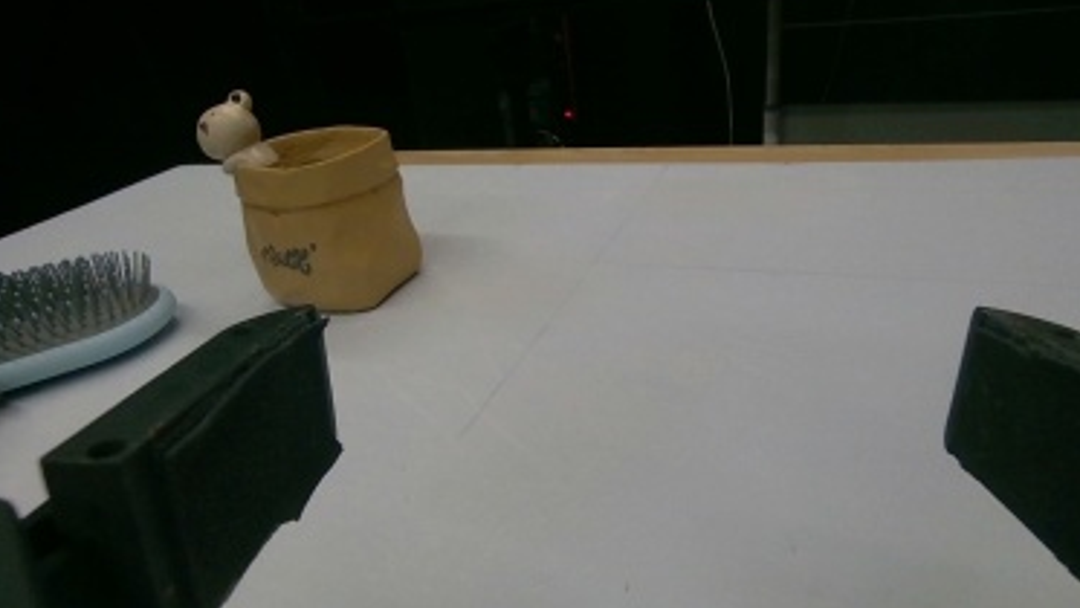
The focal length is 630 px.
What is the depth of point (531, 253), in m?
0.35
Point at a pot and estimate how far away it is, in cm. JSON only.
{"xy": [331, 224], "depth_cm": 29.1}
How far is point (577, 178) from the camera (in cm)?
44.8
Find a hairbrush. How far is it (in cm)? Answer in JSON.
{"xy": [65, 317], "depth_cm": 29.8}
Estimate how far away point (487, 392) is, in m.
0.24
